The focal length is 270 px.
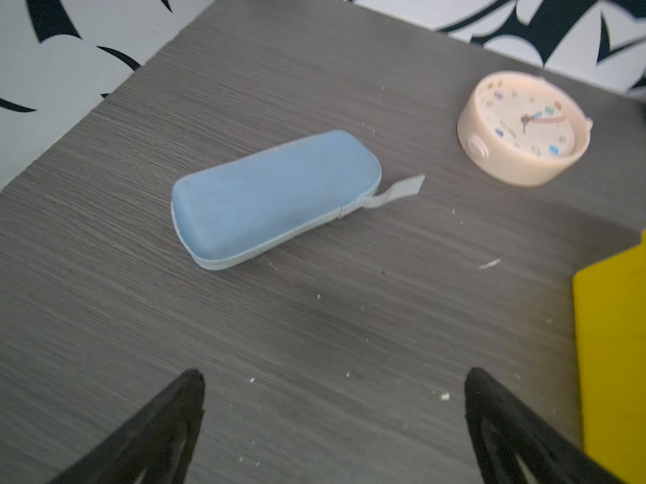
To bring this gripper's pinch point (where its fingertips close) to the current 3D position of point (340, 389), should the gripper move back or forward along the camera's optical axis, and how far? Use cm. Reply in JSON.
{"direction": "forward", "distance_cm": 10.5}

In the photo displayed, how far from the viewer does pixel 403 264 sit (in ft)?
0.804

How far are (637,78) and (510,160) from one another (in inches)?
12.81

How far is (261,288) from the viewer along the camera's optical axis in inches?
8.90

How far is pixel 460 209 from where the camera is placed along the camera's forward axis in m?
0.275

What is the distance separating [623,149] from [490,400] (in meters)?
0.457

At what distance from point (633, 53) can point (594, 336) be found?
414 mm

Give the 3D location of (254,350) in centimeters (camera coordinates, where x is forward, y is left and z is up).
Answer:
(20.7, 5.1, -7.6)

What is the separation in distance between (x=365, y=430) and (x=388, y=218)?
0.540 feet

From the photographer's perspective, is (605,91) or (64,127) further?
(605,91)

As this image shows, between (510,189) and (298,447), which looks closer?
(298,447)

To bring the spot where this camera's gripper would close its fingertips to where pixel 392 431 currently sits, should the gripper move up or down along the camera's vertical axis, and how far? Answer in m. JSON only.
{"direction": "down", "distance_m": 0.076}

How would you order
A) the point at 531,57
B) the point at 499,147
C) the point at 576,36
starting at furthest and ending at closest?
the point at 531,57
the point at 576,36
the point at 499,147

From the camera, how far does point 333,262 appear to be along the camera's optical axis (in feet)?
0.789

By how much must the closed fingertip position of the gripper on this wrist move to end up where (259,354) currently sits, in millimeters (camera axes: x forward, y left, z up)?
(110, 48, -31)

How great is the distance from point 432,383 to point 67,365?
261mm

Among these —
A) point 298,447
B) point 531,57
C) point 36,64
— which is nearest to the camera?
point 298,447

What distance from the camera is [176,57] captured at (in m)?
0.341

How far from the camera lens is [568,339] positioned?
22.9 cm

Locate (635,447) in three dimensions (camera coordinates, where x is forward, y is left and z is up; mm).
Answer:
(165, -191, -118)

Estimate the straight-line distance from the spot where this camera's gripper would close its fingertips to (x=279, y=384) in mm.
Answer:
118

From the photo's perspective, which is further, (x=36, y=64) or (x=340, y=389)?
(x=36, y=64)

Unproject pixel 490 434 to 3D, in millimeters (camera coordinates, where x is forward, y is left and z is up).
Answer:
(75, -46, -49)

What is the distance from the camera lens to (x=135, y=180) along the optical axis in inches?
10.23

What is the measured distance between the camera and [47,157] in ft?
0.862

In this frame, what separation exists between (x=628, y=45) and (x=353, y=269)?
0.497 metres

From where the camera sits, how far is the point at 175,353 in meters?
0.202
